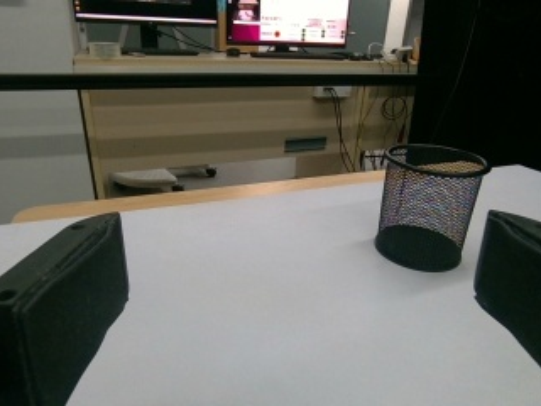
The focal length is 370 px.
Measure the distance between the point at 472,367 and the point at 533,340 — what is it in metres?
0.197

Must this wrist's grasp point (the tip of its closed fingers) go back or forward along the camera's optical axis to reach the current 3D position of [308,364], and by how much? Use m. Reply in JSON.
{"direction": "forward", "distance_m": 0.123}

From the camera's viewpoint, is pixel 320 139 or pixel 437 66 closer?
pixel 437 66

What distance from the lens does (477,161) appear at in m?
0.343

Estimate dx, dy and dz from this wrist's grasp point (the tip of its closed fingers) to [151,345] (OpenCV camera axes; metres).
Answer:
(-0.087, 0.088, 0.130)

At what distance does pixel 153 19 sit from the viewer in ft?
5.195

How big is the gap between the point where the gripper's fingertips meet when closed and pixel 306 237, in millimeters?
284

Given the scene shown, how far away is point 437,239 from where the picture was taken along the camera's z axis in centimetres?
33.0

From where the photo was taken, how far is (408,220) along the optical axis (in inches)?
13.10

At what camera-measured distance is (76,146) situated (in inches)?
50.64

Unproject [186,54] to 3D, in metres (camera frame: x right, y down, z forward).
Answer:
(-0.355, -0.625, 1.538)

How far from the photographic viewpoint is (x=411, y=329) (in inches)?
10.69

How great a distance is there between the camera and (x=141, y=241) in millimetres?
370

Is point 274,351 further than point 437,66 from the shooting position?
No

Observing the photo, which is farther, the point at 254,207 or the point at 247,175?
the point at 247,175

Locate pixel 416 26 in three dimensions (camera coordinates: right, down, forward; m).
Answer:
(1.607, -1.947, 4.060)

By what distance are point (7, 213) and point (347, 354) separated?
142.8cm

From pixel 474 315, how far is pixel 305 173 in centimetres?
192.7

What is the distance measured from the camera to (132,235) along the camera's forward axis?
37.9 cm

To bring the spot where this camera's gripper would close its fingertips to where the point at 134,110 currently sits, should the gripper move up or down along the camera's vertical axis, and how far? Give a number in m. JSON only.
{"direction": "up", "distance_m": 0.349}

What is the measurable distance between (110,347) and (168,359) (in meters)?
0.041

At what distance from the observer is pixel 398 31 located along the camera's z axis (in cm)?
406.6

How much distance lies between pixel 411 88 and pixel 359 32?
2.624 m

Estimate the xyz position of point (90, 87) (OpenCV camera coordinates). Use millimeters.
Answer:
(-489, -314, 978)

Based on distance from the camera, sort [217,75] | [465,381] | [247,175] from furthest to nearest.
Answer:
1. [247,175]
2. [217,75]
3. [465,381]

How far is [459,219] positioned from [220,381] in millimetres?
240

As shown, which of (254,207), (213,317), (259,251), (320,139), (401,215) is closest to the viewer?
(213,317)
